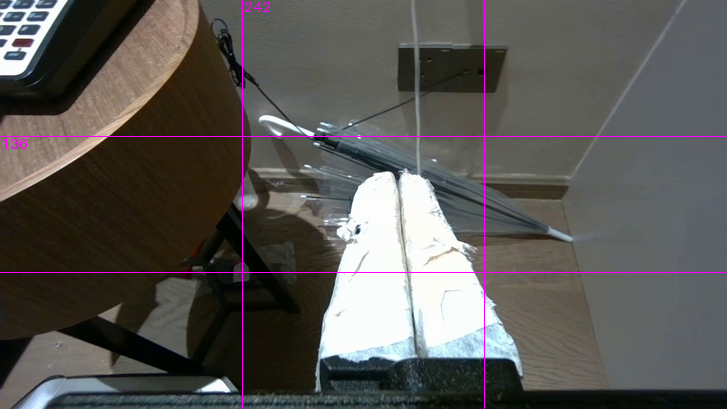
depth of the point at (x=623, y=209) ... 25.0 inches
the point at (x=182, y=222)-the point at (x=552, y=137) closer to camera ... the point at (x=182, y=222)
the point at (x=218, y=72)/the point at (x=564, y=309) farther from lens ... the point at (x=564, y=309)
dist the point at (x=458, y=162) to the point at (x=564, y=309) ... 15.1 inches
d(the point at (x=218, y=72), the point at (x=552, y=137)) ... 26.0 inches
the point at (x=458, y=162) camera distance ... 33.3 inches
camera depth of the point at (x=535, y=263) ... 32.0 inches
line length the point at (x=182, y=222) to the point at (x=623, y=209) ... 27.1 inches
